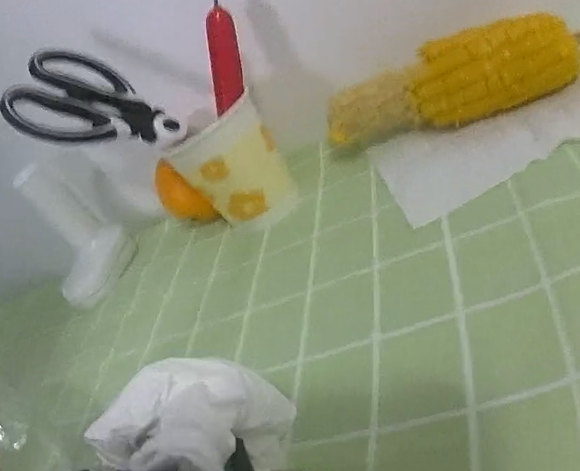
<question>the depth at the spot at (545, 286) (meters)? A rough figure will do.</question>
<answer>about 0.19 meters</answer>
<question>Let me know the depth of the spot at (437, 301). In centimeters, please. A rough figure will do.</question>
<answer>about 22 centimeters</answer>
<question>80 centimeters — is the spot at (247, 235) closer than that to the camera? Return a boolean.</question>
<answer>true</answer>
